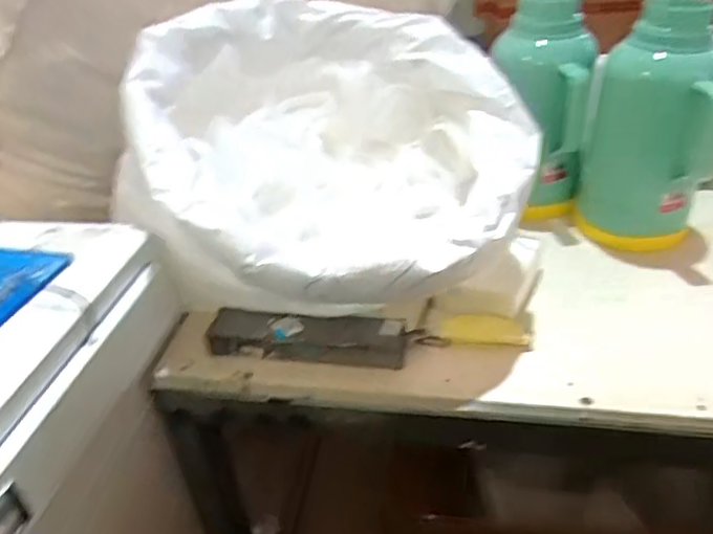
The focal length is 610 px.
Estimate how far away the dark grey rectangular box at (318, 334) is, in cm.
61.5
